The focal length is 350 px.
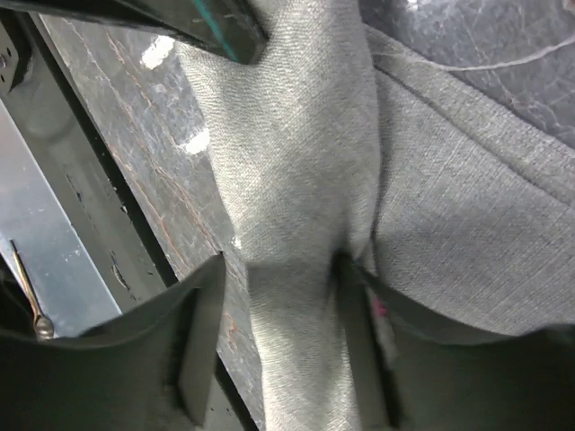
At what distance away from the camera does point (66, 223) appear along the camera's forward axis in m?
0.352

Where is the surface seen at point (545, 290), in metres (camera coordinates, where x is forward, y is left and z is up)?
(0.109, -0.082, -0.023)

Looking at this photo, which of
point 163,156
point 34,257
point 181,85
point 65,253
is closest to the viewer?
point 181,85

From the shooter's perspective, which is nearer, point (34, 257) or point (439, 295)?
point (439, 295)

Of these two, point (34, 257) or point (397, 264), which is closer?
point (397, 264)

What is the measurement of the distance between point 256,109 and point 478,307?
0.343 feet

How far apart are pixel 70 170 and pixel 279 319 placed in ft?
0.834

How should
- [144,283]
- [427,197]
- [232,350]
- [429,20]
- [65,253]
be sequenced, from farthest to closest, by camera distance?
[65,253] > [144,283] > [232,350] > [427,197] > [429,20]

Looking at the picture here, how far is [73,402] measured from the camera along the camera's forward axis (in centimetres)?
4.9

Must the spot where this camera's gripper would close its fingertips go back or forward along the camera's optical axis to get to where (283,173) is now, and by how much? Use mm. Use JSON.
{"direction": "back", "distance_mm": 33}

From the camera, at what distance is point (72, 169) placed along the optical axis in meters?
0.293

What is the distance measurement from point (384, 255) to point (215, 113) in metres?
0.084

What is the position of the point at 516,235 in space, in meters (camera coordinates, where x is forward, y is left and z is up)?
(0.108, -0.072, -0.006)

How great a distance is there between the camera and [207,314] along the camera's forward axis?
0.115m

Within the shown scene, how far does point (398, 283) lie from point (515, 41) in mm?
90

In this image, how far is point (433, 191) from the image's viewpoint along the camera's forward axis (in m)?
0.119

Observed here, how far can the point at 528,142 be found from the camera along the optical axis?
9.7 centimetres

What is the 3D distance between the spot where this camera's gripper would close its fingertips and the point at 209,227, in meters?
0.074

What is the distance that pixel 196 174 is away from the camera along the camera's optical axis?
0.641 ft

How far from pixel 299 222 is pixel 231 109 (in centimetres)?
4.4

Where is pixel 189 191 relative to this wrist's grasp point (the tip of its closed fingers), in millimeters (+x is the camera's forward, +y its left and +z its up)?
(58, 55, 35)

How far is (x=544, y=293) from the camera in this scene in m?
0.110

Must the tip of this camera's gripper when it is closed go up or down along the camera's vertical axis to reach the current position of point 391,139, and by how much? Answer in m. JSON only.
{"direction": "up", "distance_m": 0.047}

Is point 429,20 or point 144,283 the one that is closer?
point 429,20

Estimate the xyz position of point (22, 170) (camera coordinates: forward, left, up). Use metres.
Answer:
(0.373, 0.283, 0.050)

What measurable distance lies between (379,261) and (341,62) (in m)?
0.079

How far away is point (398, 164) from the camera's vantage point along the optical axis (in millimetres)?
122
